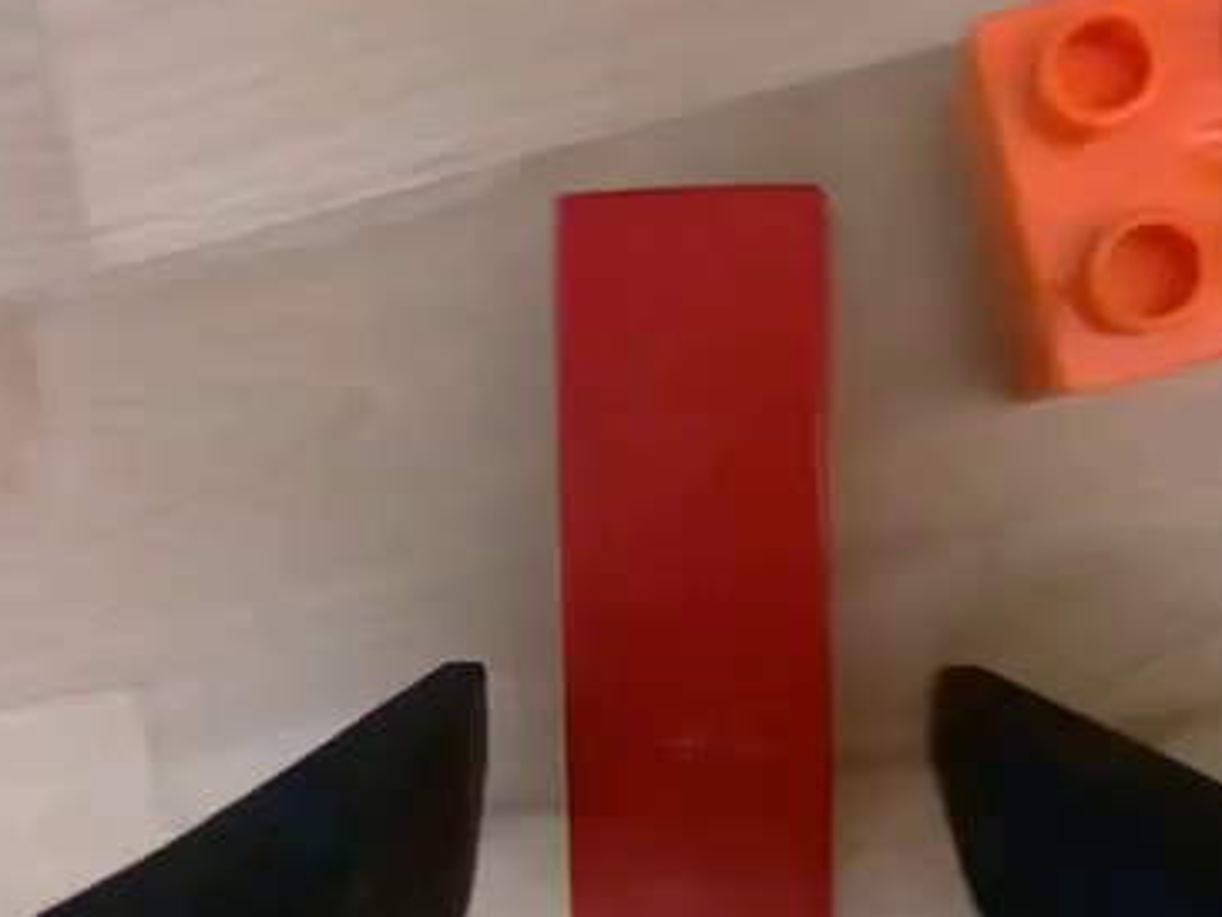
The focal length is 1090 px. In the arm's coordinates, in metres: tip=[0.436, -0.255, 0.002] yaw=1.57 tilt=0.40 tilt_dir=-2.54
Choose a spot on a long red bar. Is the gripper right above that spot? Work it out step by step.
Long red bar: pixel (696, 579)
Spot straight below the gripper: (736, 708)
Gap right in the picture ≈ -0.001 m
Gap up in the picture ≈ 0.014 m
Picture right, in the arm's axes = (cos(yaw), sin(yaw)) = (cos(1.57), sin(1.57)) = (0.001, 1.000)
Picture up, in the arm's axes = (-sin(yaw), cos(yaw)) = (-1.000, 0.001)
Move = gap right * picture right + gap up * picture up = -0.001 * (0.001, 1.000) + 0.014 * (-1.000, 0.001) = (-0.014, -0.001) m
Goal = tip + move = (0.436, -0.255) + (-0.014, -0.001) = (0.422, -0.256) m
Length of the move = sqrt((-0.014)^2 + (-0.001)^2) = 0.014 m
Lined up (within 0.02 m)? 0.014 < 0.02, so yes
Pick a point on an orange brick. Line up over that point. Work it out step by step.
Orange brick: pixel (1216, 139)
Spot straight below the gripper: (736, 708)
Gap right in the picture ≈ 0.040 m
Gap up in the picture ≈ 0.048 m
Picture right, in the arm's axes = (cos(yaw), sin(yaw)) = (cos(1.57), sin(1.57)) = (0.001, 1.000)
Picture up, in the arm's axes = (-sin(yaw), cos(yaw)) = (-1.000, 0.001)
Move = gap right * picture right + gap up * picture up = 0.040 * (0.001, 1.000) + 0.048 * (-1.000, 0.001) = (-0.048, 0.040) m
Goal = tip + move = (0.436, -0.255) + (-0.048, 0.040) = (0.388, -0.215) m
Length of the move = sqrt((-0.048)^2 + 0.040^2) = 0.062 m
Lined up already (within 0.02 m)? 0.062 >= 0.02, so no
